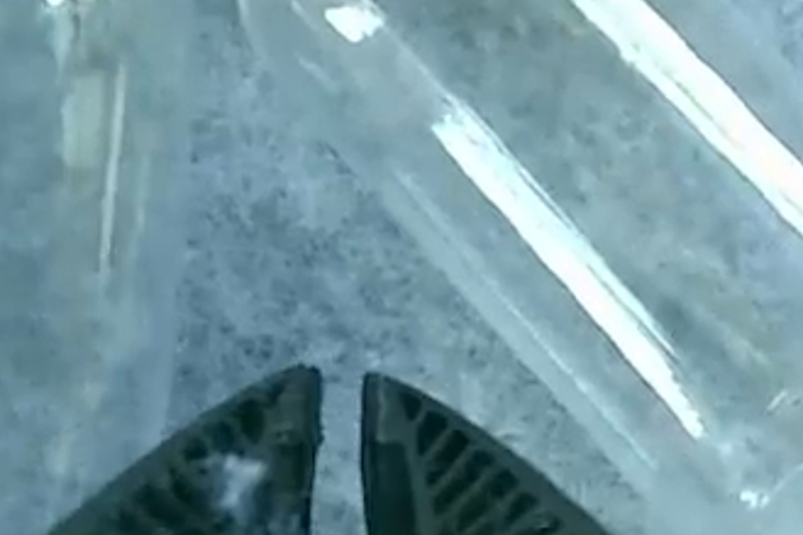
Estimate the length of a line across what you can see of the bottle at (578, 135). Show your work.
Real size ≈ 5.2 cm
Edge pixels: (436, 262), (727, 2)
Apparent size = √((727 - 436)² + (262 - 2)²) = 390 px
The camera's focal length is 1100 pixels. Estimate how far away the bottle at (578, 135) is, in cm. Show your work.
Distance = focal length × real size / apparent size = 1100 × 5.2 / 390 = 14.7 cm
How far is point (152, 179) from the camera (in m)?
0.134
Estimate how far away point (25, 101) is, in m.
0.133
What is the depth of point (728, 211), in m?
0.141
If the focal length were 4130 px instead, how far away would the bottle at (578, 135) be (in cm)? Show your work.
Distance = focal length × real size / apparent size = 4130 × 5.2 / 390 = 55.1 cm
